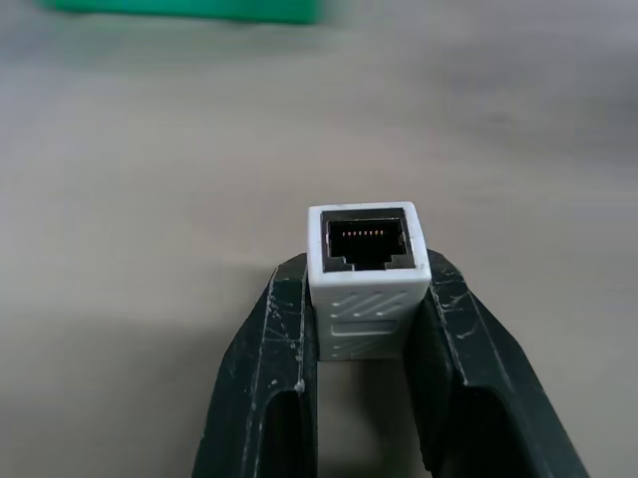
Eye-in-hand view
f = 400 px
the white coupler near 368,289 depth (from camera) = 7.0 cm
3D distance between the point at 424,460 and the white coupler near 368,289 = 3.2 cm
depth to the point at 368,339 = 8.2 cm
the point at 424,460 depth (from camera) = 7.0 cm
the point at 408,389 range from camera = 8.7 cm
